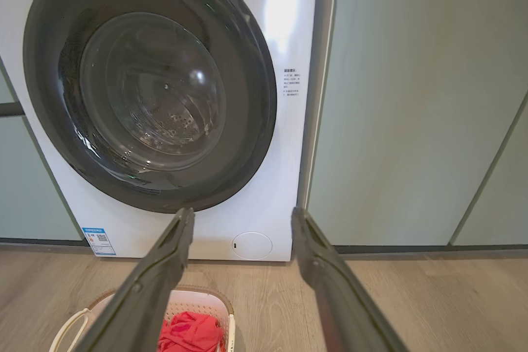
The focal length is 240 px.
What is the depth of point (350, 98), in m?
0.483
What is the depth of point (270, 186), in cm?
57.0
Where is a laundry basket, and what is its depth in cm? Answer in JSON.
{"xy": [192, 298], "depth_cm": 49.7}
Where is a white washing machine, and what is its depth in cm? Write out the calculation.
Position in the image: (161, 82)
Opposite edges: (32, 130), (303, 130)
Size in pixels = 303 - 32 = 271 px
Actual size ≈ 60.0 cm
Depth = focal length · actual size / size in pixels = 240 · 60.0 / 271 = 53.1 cm
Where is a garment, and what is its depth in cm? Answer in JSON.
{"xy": [192, 334], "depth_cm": 47.3}
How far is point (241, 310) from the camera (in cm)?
60.3
